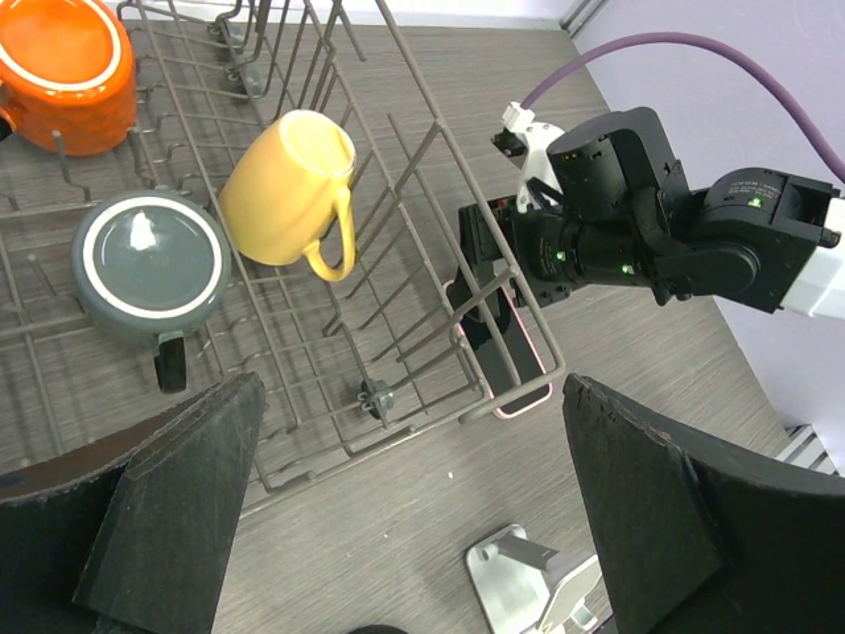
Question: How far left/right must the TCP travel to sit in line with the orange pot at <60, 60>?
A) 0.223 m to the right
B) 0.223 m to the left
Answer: B)

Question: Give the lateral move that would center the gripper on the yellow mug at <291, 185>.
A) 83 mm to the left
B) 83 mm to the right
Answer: A)

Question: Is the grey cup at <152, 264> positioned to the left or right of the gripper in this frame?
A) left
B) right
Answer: A)

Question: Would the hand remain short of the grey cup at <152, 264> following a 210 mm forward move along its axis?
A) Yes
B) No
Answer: B)

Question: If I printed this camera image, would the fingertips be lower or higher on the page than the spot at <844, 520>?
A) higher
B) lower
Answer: A)

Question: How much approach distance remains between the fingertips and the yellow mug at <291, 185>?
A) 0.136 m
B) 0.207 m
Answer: B)

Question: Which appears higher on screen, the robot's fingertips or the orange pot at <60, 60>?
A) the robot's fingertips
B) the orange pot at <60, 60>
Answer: B)

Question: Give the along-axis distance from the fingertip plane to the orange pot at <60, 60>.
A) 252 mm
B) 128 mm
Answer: A)

